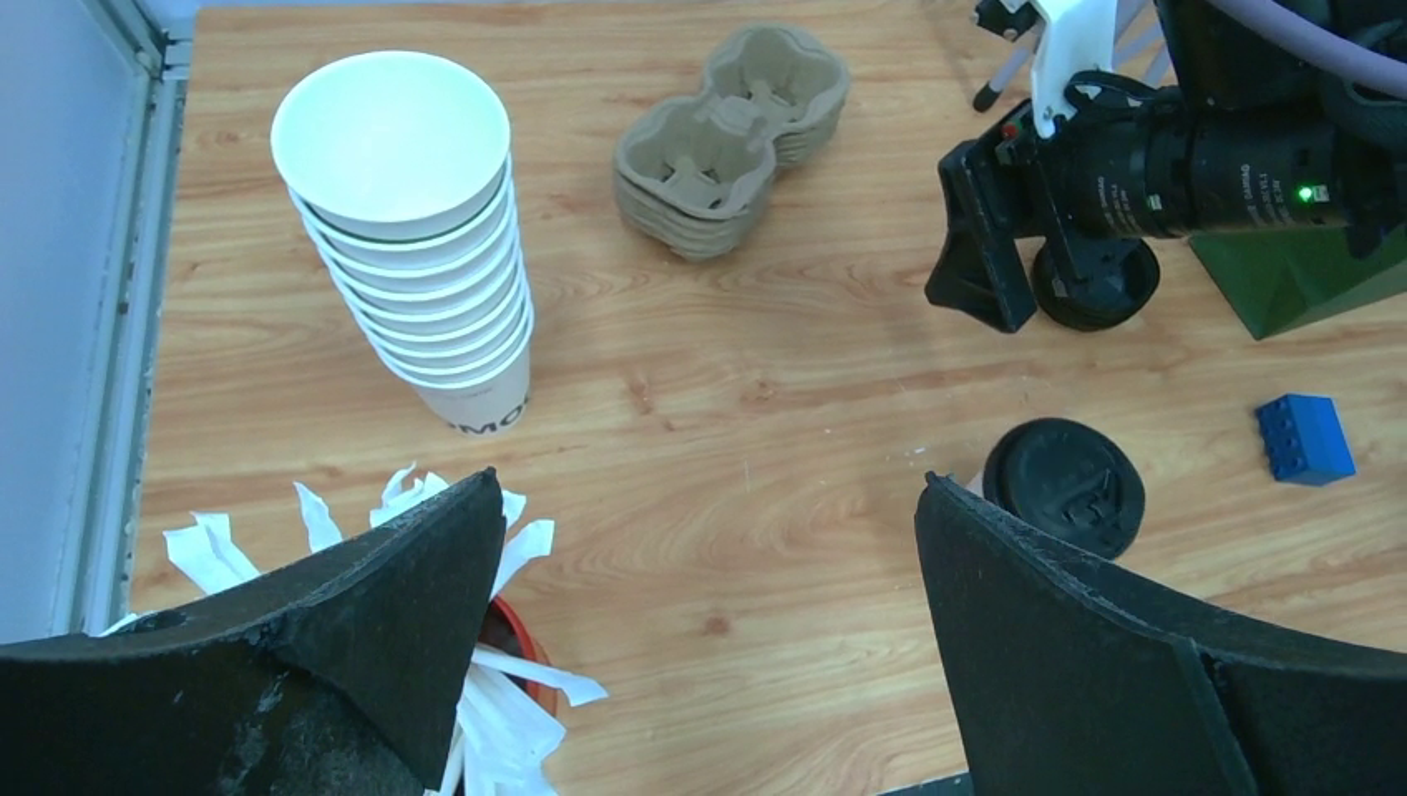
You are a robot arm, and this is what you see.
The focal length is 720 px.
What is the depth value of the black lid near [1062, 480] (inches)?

That's 15.3 inches.

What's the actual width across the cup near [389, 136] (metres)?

I'd estimate 0.087 metres.

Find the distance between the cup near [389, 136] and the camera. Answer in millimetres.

316 millimetres or so.

